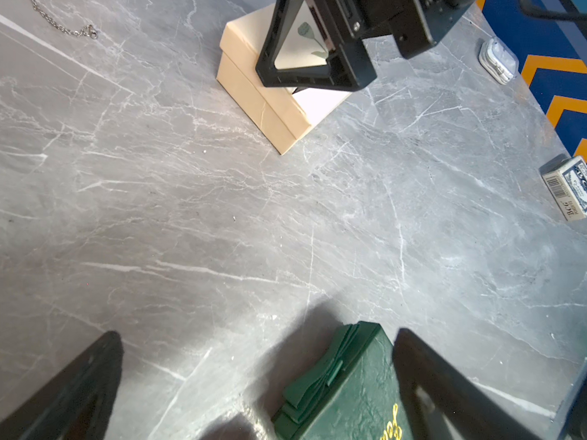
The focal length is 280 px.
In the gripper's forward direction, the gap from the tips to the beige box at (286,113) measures 143 mm.
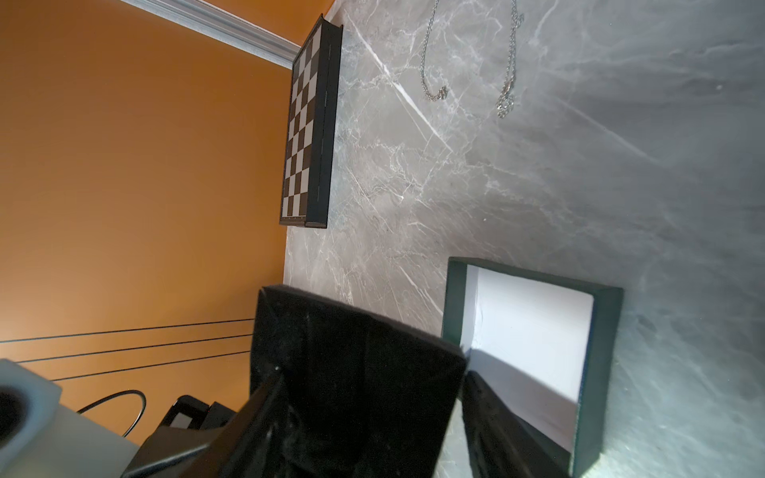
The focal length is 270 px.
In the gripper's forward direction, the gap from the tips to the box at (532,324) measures 61 mm.
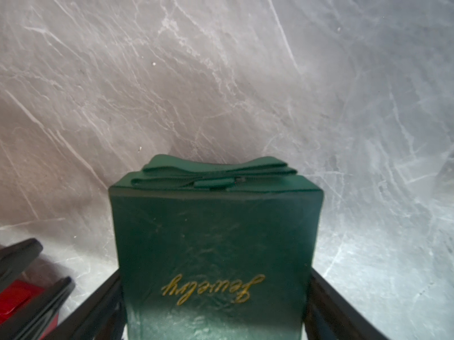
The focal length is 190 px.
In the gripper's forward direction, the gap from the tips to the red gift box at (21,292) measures 22 mm.
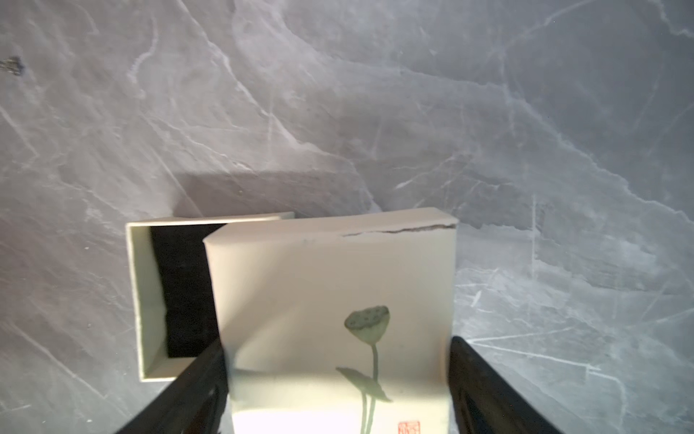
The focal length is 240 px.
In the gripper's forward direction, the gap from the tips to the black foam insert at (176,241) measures 63 mm.
